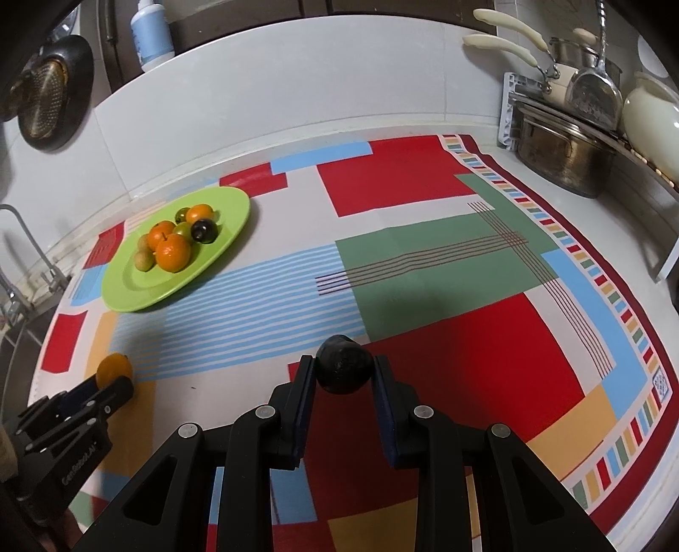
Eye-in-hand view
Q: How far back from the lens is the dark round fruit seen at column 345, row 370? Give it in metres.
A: Approx. 0.101 metres.
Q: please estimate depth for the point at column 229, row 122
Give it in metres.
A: Approx. 0.306 metres.
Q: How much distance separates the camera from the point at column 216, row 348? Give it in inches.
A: Approx. 6.8 inches.
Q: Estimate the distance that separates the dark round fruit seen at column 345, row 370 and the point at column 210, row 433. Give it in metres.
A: Approx. 0.057 metres.
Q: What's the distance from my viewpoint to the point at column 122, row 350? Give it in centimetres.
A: Approx. 17.8 centimetres.
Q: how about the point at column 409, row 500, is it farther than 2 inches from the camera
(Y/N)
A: Y.
